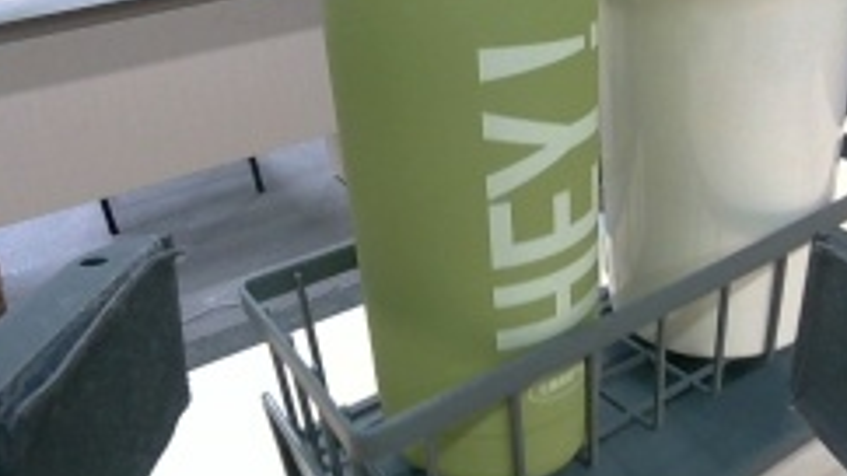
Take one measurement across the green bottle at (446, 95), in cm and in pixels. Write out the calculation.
Physical size ≈ 6.5 cm
Endpoints: (332, 106), (597, 81)
Apparent size = √((597 − 332)² + (106 − 81)²) = 266 px
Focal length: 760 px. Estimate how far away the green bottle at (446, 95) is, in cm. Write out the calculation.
Depth = focal length × physical size ÷ apparent size = 760 × 6.5 ÷ 266 = 18.6 cm
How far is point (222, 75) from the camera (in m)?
1.490
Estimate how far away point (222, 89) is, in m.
1.504
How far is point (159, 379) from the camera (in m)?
0.090
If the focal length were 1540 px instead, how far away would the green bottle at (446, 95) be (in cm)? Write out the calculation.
Depth = focal length × physical size ÷ apparent size = 1540 × 6.5 ÷ 266 = 37.6 cm
